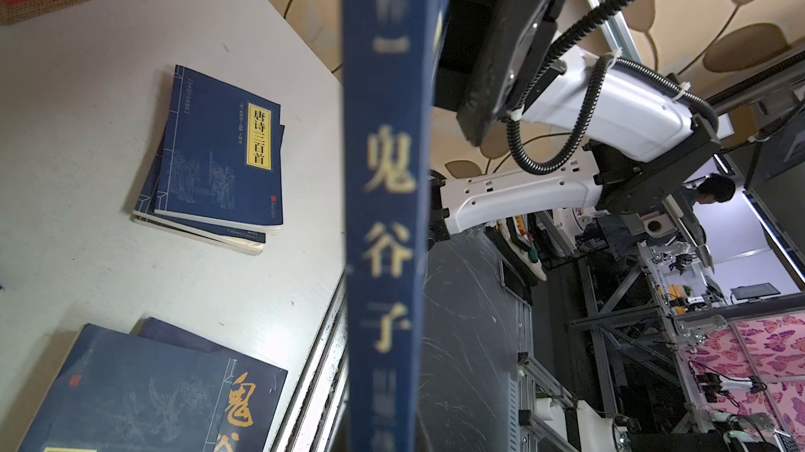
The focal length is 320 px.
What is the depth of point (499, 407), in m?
0.640
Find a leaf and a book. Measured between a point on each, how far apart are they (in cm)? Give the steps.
Leaf: at (755, 43), depth ≈ 49.5 cm
Book: at (222, 172), depth ≈ 36.6 cm
Difference across the image ≈ 78.1 cm
Depth difference = 49.5 − 36.6 = 12.9 cm
Distance = √(difference across the image² + depth difference²) = √(78.1² + 12.9²) = 79.2 cm
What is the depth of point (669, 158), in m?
0.353
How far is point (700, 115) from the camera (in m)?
0.329
